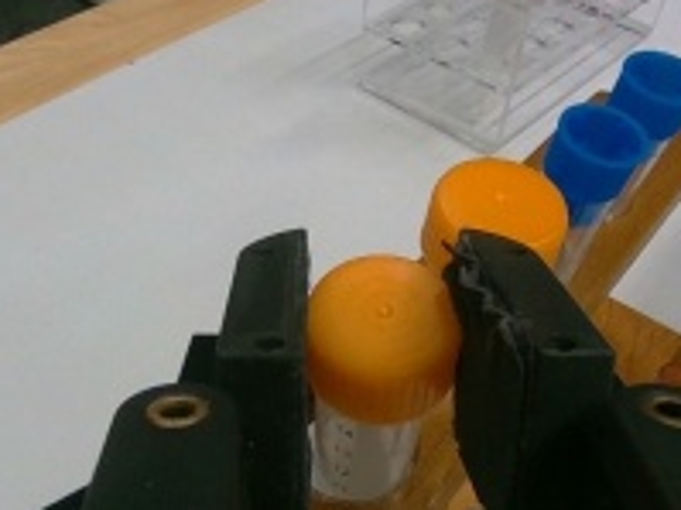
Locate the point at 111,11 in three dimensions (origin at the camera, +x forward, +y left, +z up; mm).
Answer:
(452, 141, 149)

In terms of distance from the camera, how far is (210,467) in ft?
0.200

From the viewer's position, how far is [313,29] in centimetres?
40.7

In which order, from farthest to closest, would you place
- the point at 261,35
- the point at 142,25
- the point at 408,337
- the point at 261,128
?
the point at 142,25
the point at 261,35
the point at 261,128
the point at 408,337

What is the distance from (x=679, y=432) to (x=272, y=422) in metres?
0.038

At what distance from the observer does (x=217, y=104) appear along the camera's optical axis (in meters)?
0.352

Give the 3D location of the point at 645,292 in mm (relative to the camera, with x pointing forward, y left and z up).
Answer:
(276, -111, -14)

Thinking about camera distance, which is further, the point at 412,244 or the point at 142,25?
the point at 142,25

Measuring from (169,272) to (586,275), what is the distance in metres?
0.161

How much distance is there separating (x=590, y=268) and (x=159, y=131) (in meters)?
0.226

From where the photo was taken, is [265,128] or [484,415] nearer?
[484,415]

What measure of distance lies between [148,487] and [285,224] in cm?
23.9

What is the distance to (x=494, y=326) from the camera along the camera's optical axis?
0.256 ft

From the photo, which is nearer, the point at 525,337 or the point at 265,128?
the point at 525,337

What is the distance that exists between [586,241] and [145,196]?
0.199 meters

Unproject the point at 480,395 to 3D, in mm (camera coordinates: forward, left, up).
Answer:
(82, -15, -15)

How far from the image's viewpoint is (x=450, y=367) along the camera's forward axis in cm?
8.8

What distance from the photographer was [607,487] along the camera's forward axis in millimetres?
71

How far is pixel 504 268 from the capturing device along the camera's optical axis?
8.7cm

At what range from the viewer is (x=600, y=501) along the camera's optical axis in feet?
0.235

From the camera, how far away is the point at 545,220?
0.327ft

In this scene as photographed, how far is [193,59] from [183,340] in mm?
183

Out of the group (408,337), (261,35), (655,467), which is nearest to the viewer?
(655,467)
